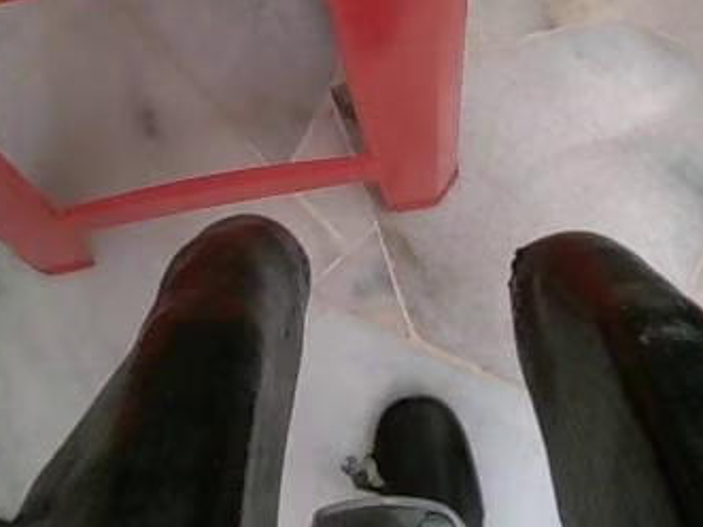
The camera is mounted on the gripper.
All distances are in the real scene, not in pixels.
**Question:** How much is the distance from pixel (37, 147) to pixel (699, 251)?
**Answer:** Roughly 54.1 centimetres

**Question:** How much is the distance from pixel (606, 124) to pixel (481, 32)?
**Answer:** Roughly 12.8 centimetres

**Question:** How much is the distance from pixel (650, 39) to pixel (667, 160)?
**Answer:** Roughly 10.5 centimetres

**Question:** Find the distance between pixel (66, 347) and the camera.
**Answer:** Roughly 67.8 centimetres

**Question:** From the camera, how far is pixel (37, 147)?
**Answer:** Roughly 69.3 centimetres

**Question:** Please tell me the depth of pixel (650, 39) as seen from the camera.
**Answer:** Roughly 70.1 centimetres

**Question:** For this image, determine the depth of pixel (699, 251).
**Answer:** Roughly 68.3 centimetres

